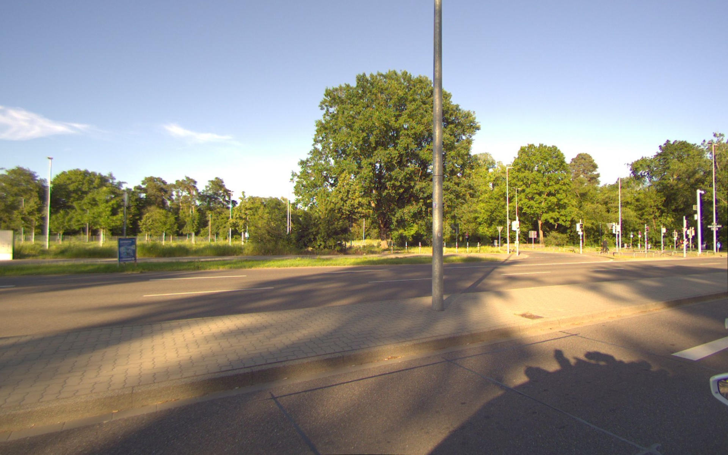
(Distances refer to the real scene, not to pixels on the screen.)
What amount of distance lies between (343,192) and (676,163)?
230 ft

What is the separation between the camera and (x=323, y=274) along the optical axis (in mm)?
12320

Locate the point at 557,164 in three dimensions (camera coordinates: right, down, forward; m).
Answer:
(39.60, -13.09, 77.27)

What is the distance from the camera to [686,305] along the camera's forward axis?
25.7 feet

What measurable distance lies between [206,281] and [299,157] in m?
37.2

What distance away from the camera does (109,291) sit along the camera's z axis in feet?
28.0

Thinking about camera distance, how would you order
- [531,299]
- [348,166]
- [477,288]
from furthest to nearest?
[348,166], [477,288], [531,299]

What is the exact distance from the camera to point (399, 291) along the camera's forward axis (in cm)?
893

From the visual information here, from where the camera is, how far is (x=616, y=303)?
728 cm

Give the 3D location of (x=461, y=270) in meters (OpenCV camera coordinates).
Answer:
(3.67, 1.50, 14.46)

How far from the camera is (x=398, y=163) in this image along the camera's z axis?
4286 centimetres

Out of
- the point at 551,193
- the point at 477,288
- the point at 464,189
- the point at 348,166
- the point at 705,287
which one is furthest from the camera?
the point at 551,193

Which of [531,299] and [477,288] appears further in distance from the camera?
[477,288]

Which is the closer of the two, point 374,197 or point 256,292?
point 256,292

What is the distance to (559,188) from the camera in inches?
2975

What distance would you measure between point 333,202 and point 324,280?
21331 mm

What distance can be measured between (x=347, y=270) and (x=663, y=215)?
8026 cm

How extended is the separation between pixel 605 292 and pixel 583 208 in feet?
265

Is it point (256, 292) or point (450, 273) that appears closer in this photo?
point (256, 292)

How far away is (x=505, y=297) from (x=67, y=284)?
10637mm

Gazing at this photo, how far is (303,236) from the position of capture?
89.6 ft

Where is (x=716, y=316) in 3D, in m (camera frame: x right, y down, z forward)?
(6.42, 1.52, 6.86)

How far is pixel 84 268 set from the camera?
13567 mm
